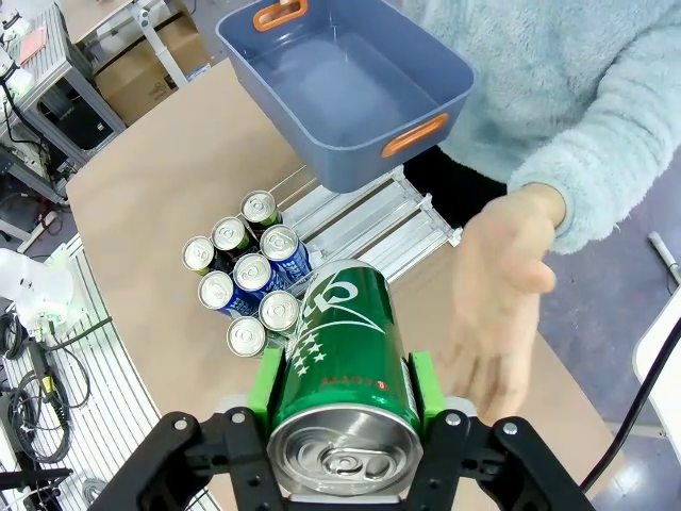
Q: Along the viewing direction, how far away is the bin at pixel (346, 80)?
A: Roughly 453 mm from the viewpoint.
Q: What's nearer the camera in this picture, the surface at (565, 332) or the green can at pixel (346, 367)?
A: The green can at pixel (346, 367) is closer to the camera.
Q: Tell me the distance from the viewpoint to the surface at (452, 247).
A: The camera is 624 mm from the surface at (452, 247).
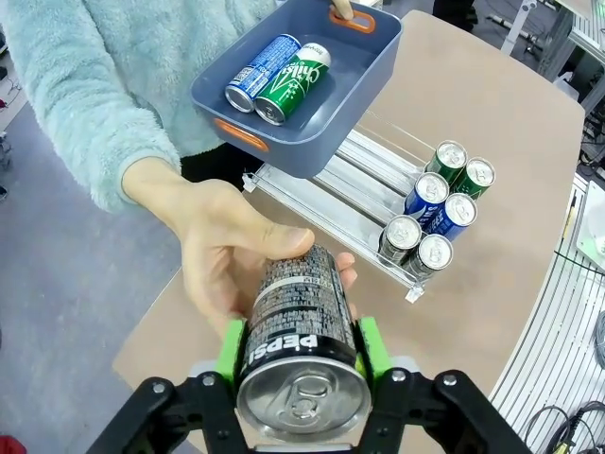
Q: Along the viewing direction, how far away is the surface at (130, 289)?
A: Roughly 1483 mm from the viewpoint.
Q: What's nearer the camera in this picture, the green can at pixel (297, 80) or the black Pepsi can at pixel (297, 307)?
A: The black Pepsi can is closer to the camera.
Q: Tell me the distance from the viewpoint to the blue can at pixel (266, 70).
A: The camera is 431 mm from the blue can at pixel (266, 70).
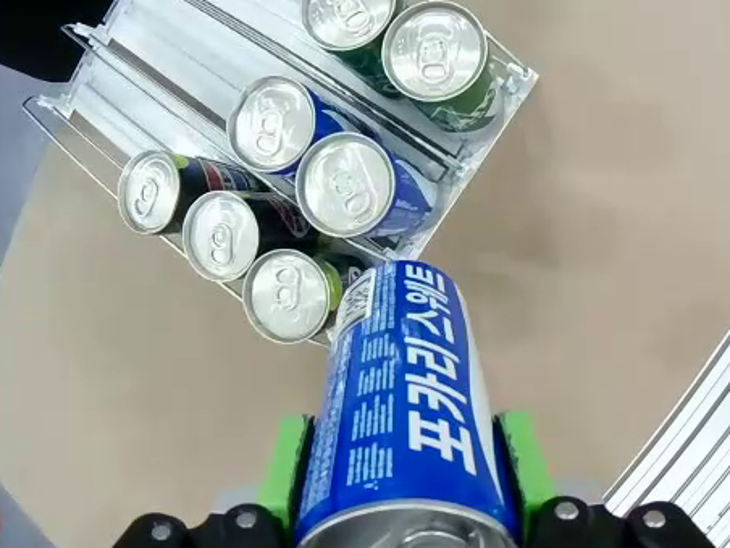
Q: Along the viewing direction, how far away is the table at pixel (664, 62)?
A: Roughly 358 mm from the viewpoint.
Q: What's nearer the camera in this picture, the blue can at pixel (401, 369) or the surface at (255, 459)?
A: The blue can at pixel (401, 369) is closer to the camera.
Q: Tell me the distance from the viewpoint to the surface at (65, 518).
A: The camera is 561 mm from the surface at (65, 518).
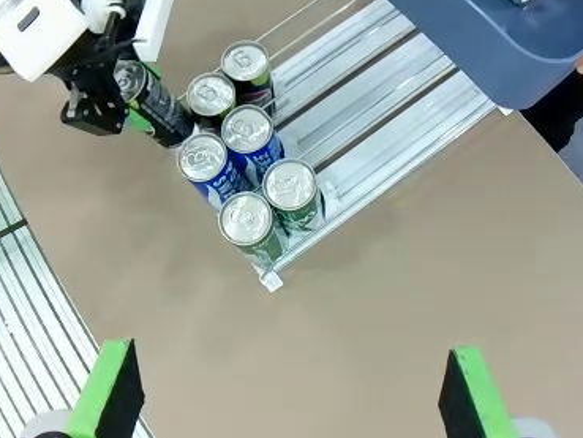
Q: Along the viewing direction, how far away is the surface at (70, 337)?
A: Roughly 816 mm from the viewpoint.
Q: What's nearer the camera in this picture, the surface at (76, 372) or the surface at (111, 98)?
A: The surface at (111, 98) is closer to the camera.
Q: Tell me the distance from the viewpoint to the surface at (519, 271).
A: The camera is 631 mm from the surface at (519, 271).
